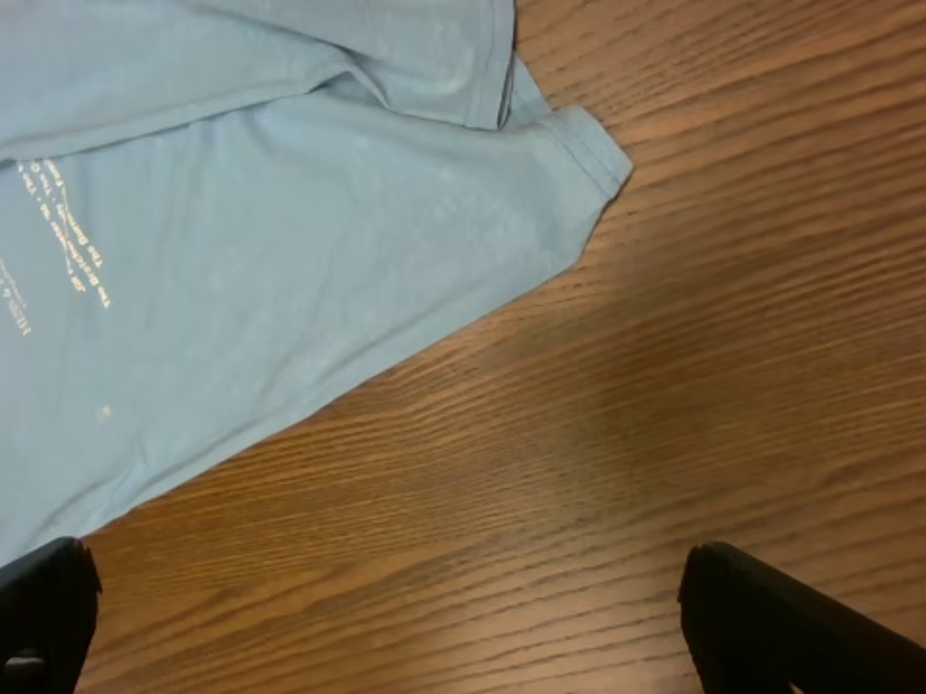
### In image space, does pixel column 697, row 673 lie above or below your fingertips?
In the photo, pixel column 697, row 673 is below the fingertips.

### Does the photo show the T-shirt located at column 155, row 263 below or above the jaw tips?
The T-shirt located at column 155, row 263 appears above the jaw tips in the photo.

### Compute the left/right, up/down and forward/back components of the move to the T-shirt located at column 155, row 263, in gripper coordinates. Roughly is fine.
The gripper should go 5 in to the left, 1 in down and 10 in forward.

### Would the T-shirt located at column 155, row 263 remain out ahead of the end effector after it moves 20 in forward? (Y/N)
N.

